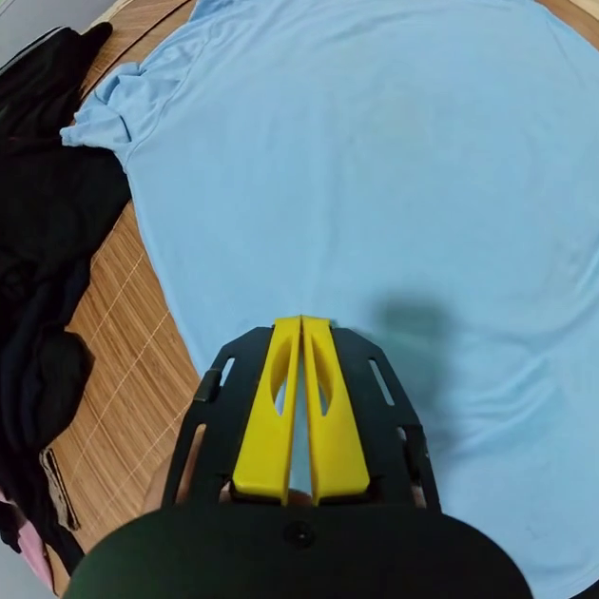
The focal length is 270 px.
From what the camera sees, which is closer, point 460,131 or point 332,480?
point 332,480

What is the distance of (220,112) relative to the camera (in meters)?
0.213

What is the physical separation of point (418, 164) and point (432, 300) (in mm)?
95

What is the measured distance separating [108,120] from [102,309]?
0.229 metres

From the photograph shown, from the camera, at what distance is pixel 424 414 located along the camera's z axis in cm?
14.4

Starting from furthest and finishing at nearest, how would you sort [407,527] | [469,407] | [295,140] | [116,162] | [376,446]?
[116,162]
[295,140]
[469,407]
[376,446]
[407,527]

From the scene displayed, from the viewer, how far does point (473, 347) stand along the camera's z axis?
0.458 ft

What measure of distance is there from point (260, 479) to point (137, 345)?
8.07 inches

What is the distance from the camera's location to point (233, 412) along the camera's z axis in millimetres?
76

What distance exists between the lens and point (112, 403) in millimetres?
211

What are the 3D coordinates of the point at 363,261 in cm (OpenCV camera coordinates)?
(4.0, -2.4, 16.3)

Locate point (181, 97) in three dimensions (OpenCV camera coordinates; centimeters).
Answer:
(-12.2, -21.5, 22.2)

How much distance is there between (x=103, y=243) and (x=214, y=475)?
0.288 metres

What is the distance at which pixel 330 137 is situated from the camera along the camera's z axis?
7.17 inches

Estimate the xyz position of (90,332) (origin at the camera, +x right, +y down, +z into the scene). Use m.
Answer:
(-0.222, 0.030, 0.232)

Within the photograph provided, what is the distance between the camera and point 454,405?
140mm

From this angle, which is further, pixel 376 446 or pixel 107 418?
pixel 107 418

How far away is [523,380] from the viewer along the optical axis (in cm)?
12.9

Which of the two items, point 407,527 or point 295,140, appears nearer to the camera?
point 407,527

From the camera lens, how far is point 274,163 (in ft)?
0.624

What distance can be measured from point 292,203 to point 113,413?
0.824 feet

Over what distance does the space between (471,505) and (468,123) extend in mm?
276

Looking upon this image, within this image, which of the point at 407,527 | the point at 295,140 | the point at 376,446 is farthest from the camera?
the point at 295,140
